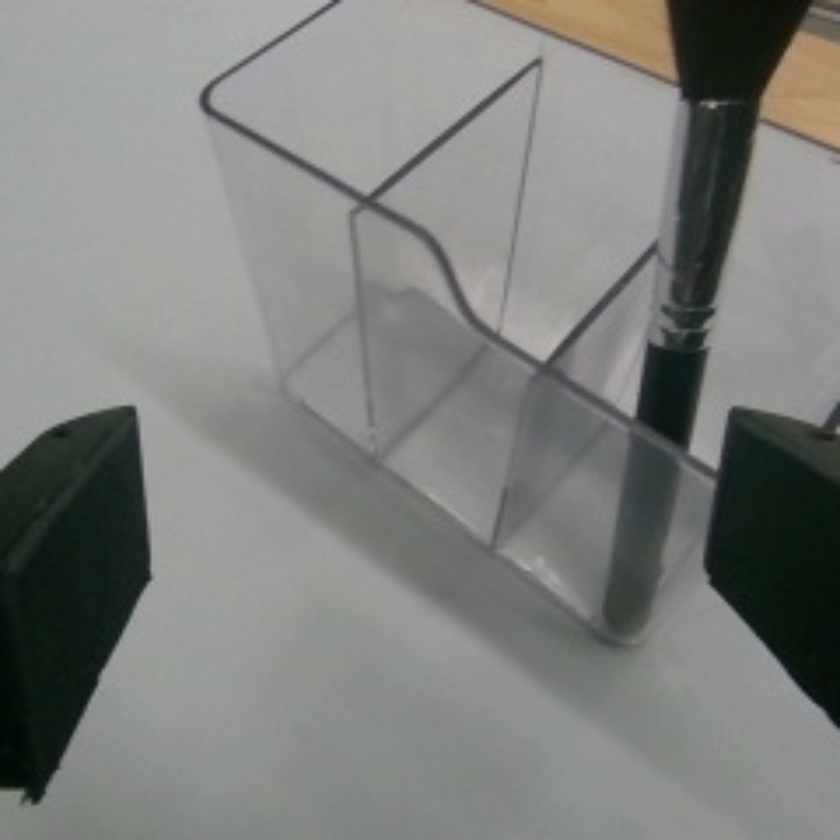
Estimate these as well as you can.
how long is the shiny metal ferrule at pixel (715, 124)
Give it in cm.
I'd say 4.4 cm.
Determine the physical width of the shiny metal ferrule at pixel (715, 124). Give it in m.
Around 0.012 m across.
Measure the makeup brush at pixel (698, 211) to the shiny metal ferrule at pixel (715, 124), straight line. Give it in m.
Best guess: 0.015 m.
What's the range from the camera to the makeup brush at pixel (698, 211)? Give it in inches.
It's 5.3 in away.
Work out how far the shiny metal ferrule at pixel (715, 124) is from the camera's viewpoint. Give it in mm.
Close to 128 mm.
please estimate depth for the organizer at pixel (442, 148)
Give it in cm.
About 14.7 cm.
